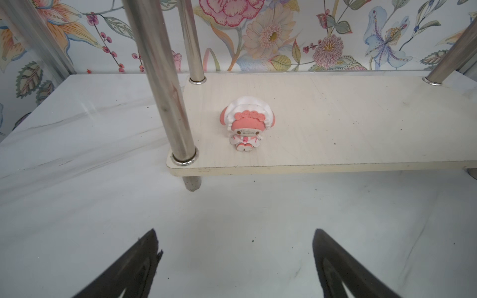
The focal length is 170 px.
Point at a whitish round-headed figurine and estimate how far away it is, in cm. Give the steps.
Location: (246, 123)
Edges: (232, 131), (271, 109)
Size in pixels = √((271 - 232)² + (131 - 109)²) = 45 px
Actual size ≈ 4.6 cm
Depth = focal length · actual size / size in pixels = 170 · 4.6 / 45 = 17.4 cm
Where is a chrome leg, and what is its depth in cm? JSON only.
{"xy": [167, 90], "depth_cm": 13.2}
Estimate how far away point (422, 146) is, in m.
0.219
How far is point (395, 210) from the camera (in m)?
0.232
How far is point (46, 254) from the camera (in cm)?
18.5
